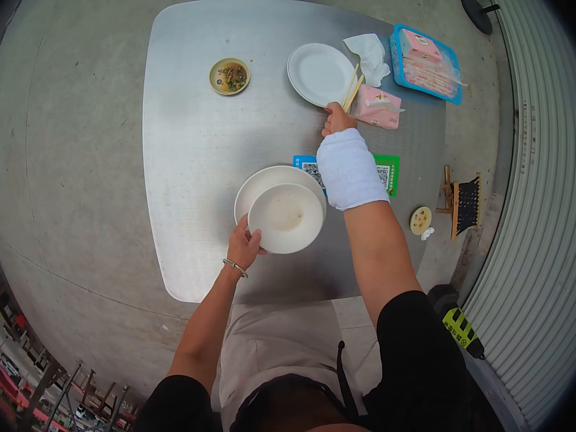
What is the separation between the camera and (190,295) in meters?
0.615

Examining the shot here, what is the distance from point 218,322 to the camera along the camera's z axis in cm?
37.5

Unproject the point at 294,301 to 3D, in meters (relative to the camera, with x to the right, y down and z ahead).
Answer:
(0.023, 0.287, 0.711)

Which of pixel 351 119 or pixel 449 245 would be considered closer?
pixel 351 119

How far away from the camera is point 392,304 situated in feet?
0.802

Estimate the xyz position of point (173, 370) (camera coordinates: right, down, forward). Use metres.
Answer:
(-0.177, 0.250, 0.258)

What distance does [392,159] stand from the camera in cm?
57.1

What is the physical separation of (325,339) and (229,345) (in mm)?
282

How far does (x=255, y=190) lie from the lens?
1.680 ft

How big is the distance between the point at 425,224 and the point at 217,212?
0.659m

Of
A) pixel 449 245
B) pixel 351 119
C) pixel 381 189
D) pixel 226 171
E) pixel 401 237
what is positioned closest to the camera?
pixel 401 237

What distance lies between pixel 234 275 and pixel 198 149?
30.1cm

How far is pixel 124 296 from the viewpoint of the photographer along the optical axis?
118.6 cm

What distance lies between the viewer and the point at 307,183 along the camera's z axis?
0.505 m

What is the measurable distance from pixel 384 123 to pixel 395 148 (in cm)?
11.0

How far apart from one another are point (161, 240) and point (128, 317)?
1343mm

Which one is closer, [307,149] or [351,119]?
[351,119]

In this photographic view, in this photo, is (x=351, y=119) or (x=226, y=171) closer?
(x=351, y=119)

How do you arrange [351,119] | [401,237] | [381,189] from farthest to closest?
[351,119], [381,189], [401,237]

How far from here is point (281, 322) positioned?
64.5 centimetres

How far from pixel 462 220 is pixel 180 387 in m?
1.370

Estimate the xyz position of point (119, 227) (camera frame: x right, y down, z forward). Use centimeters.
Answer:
(-101.3, 7.9, 106.1)

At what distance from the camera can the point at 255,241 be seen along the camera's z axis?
481 mm
